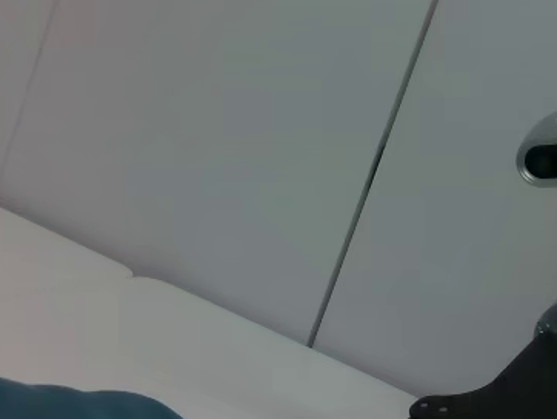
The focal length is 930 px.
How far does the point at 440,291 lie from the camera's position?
87.9cm

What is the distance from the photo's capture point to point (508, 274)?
2.817 ft

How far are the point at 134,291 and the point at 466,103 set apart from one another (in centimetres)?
35.8

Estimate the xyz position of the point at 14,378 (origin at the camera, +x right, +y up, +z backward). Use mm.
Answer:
(-166, -106, -606)

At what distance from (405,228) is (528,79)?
0.179m

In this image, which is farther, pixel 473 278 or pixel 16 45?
pixel 16 45

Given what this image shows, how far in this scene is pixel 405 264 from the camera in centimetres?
89.0

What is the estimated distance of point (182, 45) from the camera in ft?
3.159

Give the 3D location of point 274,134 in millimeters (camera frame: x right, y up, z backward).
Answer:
(-4, 75, -932)

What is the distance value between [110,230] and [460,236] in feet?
1.211

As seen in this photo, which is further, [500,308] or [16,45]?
[16,45]

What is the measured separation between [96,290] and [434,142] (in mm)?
340

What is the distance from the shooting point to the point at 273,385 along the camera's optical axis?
770mm

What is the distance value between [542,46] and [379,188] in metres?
0.199

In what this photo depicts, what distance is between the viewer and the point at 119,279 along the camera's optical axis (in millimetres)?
913

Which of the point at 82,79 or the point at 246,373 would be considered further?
the point at 82,79

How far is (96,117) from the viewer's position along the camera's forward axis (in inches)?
39.31

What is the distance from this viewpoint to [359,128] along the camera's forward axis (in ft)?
2.961

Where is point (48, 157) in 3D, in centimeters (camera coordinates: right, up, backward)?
(-24.7, 5.6, -101.9)

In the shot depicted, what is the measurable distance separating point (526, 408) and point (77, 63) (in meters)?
0.742

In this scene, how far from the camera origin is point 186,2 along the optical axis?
0.960 metres
